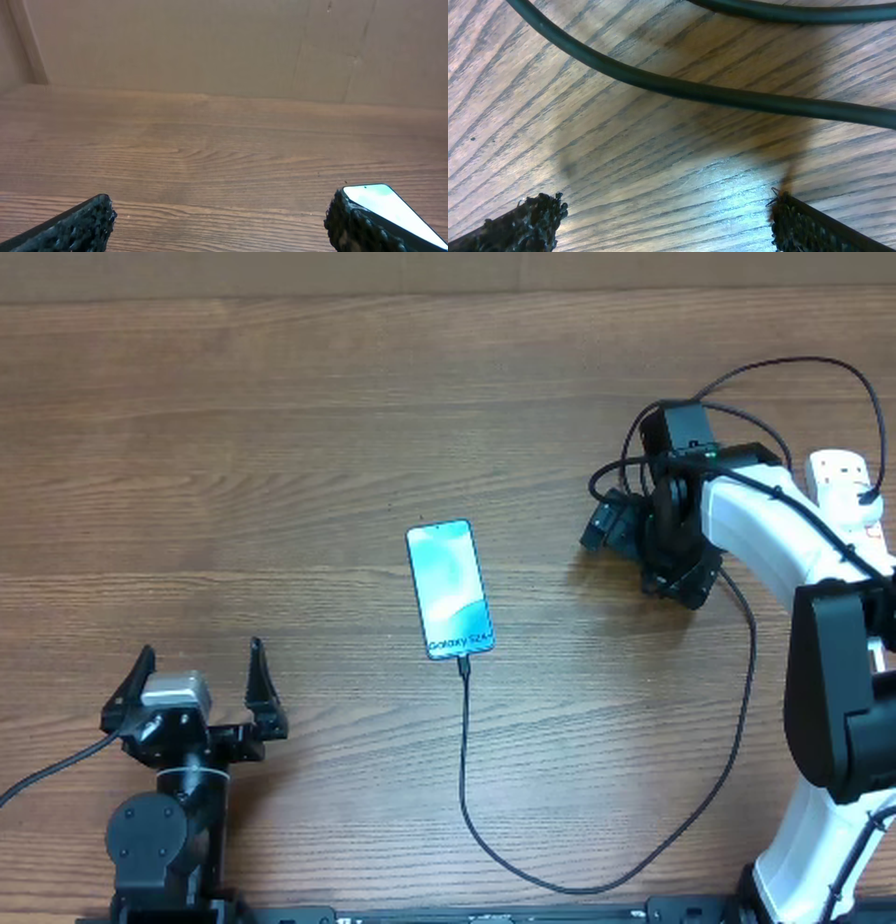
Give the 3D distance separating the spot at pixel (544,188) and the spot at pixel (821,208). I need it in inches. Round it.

5

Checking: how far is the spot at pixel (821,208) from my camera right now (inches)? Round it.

4

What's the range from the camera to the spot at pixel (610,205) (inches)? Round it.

5

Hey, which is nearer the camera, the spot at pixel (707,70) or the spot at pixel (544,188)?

spot at pixel (707,70)

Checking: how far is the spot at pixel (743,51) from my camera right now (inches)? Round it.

3

